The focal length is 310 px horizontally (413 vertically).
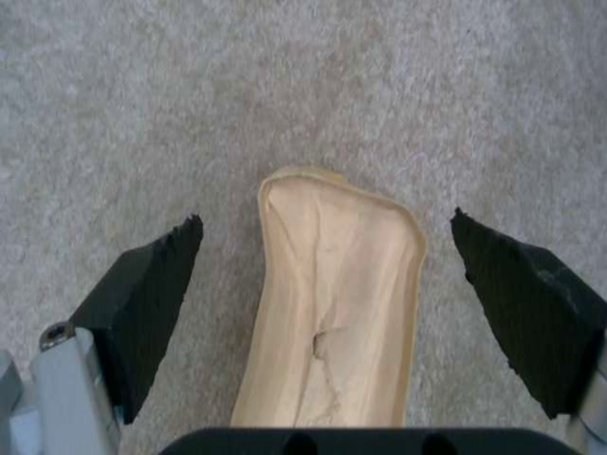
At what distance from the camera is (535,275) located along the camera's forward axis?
0.09 metres

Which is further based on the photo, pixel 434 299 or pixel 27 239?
pixel 434 299

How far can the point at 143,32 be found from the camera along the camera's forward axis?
192 mm

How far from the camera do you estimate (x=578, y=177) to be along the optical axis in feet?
1.09

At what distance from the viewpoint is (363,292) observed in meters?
0.15

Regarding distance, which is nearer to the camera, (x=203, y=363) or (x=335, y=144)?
(x=203, y=363)

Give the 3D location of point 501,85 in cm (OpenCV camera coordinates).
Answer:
(19.3, -10.4, 30.0)

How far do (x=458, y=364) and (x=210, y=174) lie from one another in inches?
9.11

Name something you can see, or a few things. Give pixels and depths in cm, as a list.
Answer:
- brown paper bag (336,309): 14.8 cm

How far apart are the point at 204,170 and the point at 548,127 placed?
0.35m

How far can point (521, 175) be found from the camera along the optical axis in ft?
0.99

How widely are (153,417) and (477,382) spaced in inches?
10.08

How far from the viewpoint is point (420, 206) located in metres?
0.26

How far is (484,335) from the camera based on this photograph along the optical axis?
0.27m

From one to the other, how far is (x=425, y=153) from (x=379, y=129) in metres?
0.05

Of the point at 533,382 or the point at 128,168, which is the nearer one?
the point at 533,382

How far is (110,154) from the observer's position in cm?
18.2

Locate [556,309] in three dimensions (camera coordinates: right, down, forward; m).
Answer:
(0.064, 0.016, 0.078)
